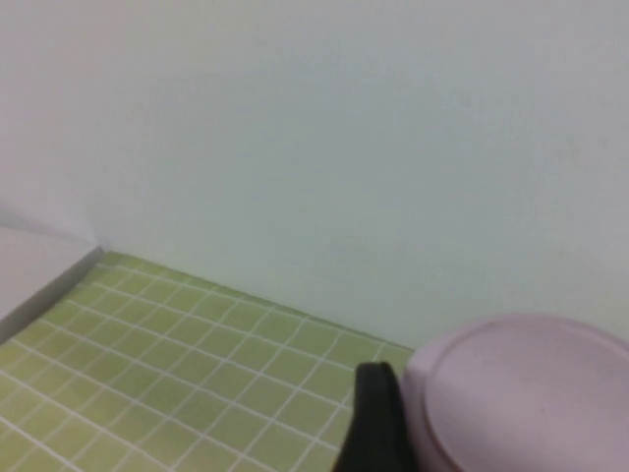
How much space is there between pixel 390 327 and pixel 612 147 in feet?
0.982

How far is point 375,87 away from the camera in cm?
42.6

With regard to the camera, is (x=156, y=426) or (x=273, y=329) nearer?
(x=156, y=426)

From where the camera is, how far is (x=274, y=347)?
64.1cm

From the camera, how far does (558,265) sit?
427 millimetres

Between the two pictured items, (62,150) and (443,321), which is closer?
(443,321)

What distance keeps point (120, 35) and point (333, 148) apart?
23.2cm

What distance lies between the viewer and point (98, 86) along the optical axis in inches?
24.33

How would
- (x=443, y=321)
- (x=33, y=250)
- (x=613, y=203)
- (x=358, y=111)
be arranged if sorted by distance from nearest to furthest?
(x=613, y=203)
(x=358, y=111)
(x=443, y=321)
(x=33, y=250)

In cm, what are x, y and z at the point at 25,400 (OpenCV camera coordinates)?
(-30.6, 17.0, 64.9)

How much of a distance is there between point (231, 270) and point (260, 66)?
29.6cm

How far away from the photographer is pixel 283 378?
1.967 feet

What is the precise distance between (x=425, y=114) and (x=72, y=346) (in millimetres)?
518

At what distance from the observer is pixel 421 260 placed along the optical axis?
51.2 cm

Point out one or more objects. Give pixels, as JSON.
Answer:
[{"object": "cup", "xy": [521, 403]}]

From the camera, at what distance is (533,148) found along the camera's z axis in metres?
0.386

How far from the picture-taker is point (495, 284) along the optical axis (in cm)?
47.8

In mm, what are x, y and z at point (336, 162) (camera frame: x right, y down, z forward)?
(24, -68, 497)
